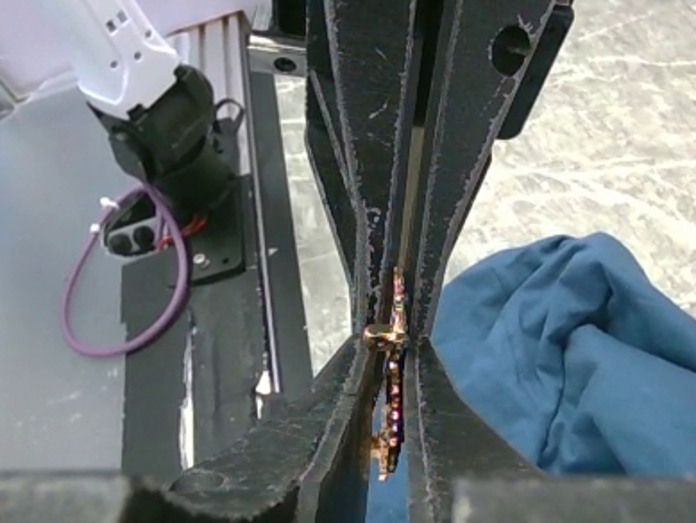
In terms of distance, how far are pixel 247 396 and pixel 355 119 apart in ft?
1.39

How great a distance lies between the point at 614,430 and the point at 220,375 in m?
0.30

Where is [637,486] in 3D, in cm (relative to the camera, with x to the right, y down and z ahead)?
(1.4, 1.1, 3.2)

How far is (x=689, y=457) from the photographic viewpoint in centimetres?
33.2

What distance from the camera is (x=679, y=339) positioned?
0.39 meters

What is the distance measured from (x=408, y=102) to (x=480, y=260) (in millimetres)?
420

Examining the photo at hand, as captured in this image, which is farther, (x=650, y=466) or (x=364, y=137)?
(x=650, y=466)

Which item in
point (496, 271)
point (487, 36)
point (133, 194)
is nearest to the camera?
point (487, 36)

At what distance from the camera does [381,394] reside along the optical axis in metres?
0.14

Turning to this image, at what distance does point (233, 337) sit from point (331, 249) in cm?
10.8

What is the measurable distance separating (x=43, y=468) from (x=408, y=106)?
0.51 metres

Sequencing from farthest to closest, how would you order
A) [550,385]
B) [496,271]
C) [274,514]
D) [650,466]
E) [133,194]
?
[133,194]
[496,271]
[550,385]
[650,466]
[274,514]

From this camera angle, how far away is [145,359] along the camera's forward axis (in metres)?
0.58

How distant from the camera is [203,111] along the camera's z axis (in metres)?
0.58

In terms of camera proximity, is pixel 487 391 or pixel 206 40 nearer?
pixel 487 391

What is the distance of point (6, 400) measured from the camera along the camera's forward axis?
60.1cm

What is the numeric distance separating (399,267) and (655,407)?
0.27 m

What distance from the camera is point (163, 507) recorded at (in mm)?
42

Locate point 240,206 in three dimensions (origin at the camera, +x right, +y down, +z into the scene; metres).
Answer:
(-0.097, -0.050, 0.659)

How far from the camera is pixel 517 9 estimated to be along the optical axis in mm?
127

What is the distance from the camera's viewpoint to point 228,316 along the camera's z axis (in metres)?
0.59

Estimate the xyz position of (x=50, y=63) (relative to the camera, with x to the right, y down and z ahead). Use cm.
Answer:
(-35.2, -23.6, 87.1)

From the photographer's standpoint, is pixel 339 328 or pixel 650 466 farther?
pixel 339 328
